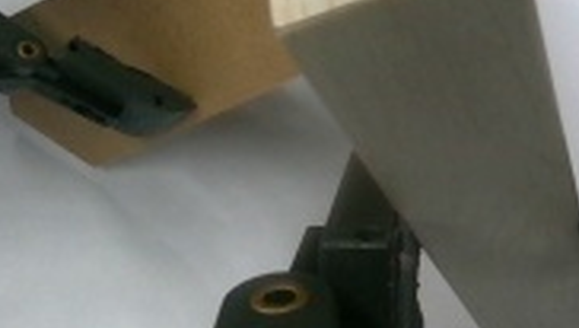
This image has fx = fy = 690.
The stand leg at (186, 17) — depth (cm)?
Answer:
21.8 centimeters
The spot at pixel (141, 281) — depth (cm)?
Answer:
25.7 centimeters
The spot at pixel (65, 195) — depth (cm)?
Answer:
28.4 centimeters
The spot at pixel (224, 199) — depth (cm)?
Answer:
27.3 centimeters
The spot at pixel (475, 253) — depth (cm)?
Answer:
8.6 centimeters
